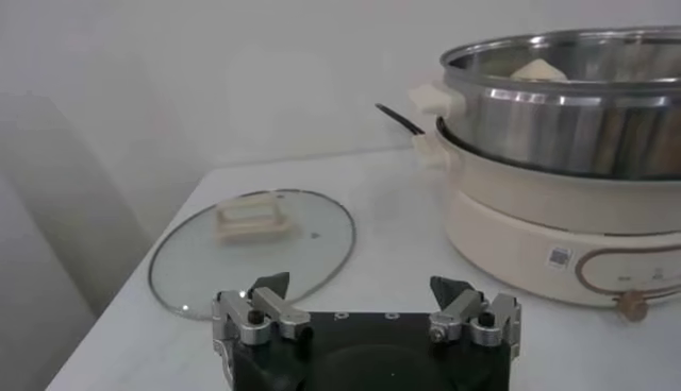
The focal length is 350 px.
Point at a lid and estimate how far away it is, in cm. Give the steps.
Location: (268, 233)
Edges: (148, 273), (355, 230)
Apparent size = sqrt((355 - 148)^2 + (273 - 230)^2) = 211 px
Real size ≈ 27.8 cm
Distance = focal length * real size / apparent size = 350 * 27.8 / 211 = 46.1 cm
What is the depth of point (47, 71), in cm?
62.6
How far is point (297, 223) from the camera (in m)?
0.510
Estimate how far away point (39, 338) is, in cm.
62.0
